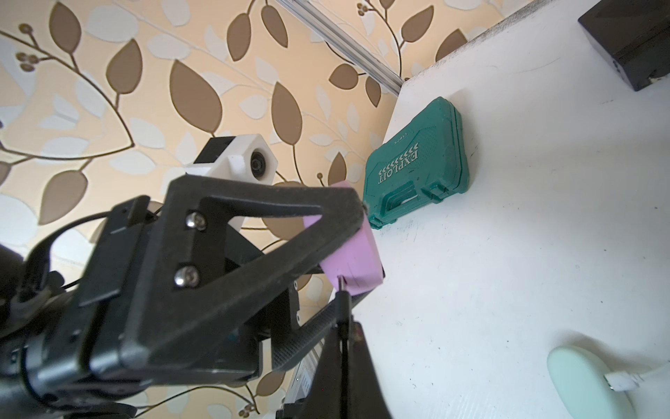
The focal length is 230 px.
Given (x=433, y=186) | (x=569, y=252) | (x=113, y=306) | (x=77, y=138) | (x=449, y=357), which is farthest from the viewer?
(x=77, y=138)

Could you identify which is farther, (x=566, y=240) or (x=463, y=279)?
(x=463, y=279)

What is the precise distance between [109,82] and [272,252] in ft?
2.117

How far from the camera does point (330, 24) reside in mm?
647

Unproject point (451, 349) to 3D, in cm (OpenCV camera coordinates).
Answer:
(15.0, 18.3, 31.9)

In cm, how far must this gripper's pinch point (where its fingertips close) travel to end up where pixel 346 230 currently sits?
4.1

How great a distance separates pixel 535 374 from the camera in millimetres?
239

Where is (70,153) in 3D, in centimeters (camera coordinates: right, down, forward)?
(-53.0, -9.4, 45.8)

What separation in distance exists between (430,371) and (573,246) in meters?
0.231

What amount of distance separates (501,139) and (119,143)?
0.726 metres

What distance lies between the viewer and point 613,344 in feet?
0.667

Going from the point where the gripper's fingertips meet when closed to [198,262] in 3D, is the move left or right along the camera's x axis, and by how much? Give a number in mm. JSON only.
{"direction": "left", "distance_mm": 56}

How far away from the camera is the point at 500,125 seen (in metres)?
0.374

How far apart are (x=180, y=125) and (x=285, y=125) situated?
0.247m

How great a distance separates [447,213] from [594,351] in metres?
0.225

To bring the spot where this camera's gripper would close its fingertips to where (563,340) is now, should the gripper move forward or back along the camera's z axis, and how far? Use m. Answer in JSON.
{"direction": "forward", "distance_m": 0.135}

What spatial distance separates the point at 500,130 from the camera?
37.2 centimetres

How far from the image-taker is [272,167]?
208mm

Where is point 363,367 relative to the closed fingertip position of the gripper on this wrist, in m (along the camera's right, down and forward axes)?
(0.006, -0.004, -0.022)

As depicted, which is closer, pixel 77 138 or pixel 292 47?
pixel 77 138

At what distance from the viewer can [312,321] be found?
15.3 cm

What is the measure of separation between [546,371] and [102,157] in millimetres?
777

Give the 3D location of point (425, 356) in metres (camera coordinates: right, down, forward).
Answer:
(0.125, 0.209, 0.347)

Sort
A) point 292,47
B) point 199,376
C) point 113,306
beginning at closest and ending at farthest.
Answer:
point 113,306, point 199,376, point 292,47

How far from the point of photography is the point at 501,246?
30.8 centimetres

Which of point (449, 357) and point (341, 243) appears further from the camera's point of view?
point (449, 357)

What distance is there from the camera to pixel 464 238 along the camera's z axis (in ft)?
1.175
